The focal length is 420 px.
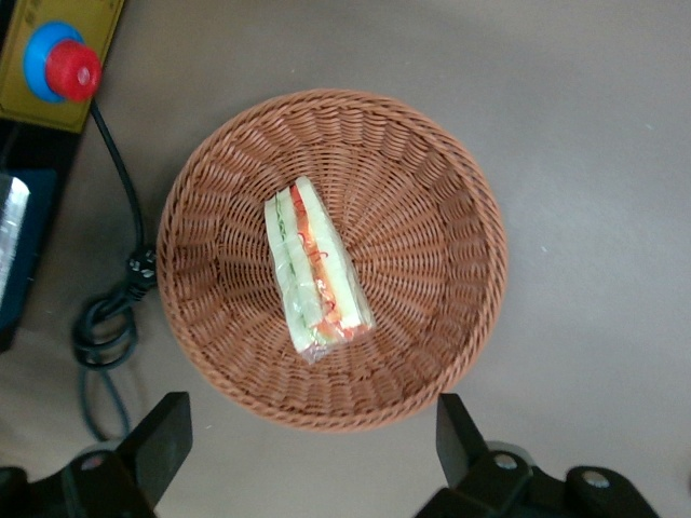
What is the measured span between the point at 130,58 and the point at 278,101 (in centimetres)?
16.0

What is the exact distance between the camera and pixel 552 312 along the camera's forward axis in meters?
0.409

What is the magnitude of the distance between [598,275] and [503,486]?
372mm

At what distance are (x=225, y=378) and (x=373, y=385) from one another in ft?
0.444

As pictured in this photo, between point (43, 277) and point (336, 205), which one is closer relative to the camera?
point (336, 205)

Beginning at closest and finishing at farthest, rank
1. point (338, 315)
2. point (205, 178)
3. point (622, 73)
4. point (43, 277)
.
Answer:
point (338, 315) < point (205, 178) < point (622, 73) < point (43, 277)

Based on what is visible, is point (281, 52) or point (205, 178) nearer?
point (205, 178)

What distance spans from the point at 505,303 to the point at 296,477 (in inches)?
11.28

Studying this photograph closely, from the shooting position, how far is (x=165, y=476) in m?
0.127

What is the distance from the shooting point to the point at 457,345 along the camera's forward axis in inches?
14.40

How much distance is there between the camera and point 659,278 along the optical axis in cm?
40.1

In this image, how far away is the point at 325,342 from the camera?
28.4 cm

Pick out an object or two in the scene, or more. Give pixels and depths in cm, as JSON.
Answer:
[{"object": "sandwich", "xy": [313, 270], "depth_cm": 30.3}, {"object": "basket", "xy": [455, 215], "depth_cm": 36.5}]

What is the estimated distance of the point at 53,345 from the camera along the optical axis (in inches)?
16.77

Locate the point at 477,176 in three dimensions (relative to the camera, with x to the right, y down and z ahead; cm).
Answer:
(10.3, -7.0, 33.1)

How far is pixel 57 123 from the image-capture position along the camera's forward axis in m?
0.335

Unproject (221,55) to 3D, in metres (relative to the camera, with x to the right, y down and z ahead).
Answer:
(-0.113, -0.187, 0.373)

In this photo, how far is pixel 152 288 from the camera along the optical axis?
0.412m
